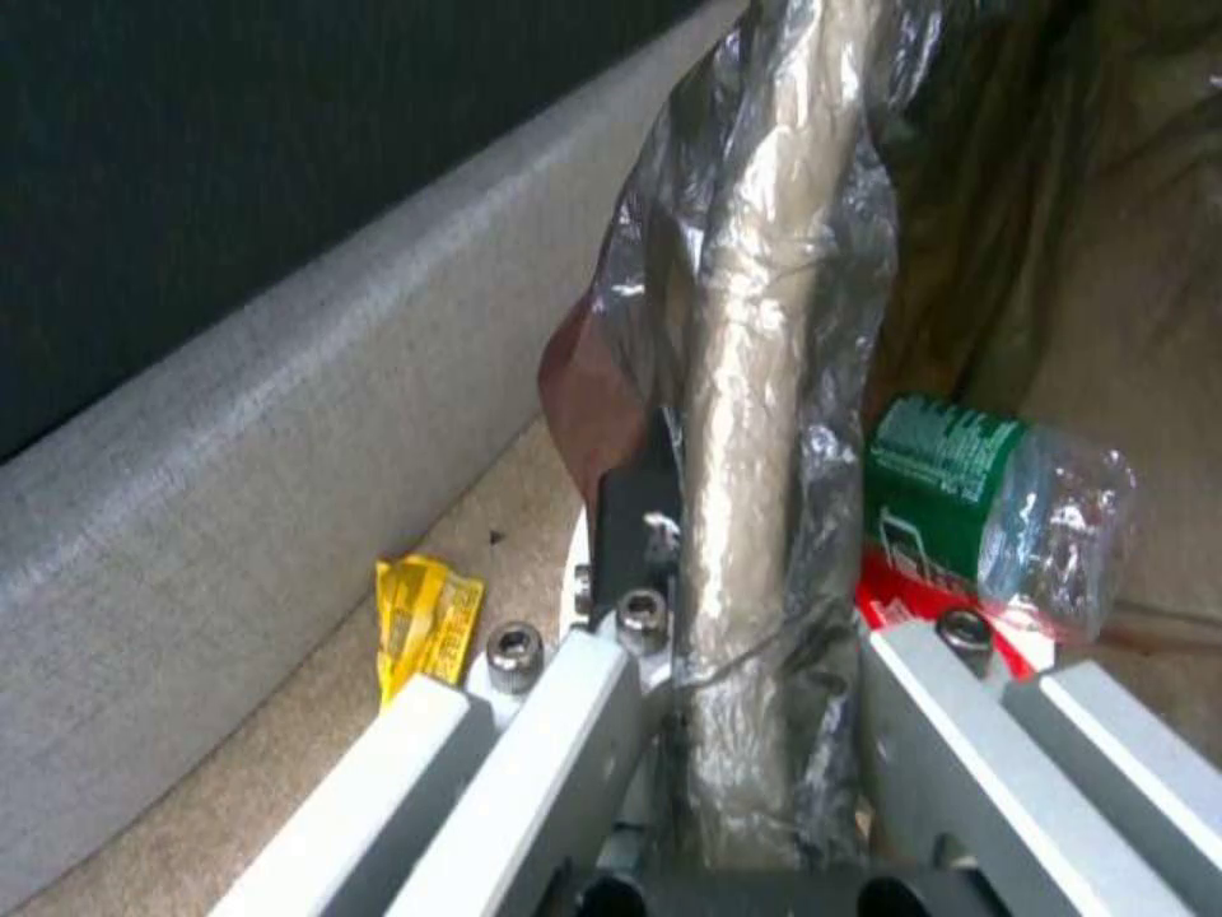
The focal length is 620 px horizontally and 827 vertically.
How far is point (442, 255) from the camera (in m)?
0.30
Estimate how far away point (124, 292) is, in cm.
23.2
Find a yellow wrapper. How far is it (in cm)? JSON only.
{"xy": [428, 618], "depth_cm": 38.9}
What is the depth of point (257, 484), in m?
0.29
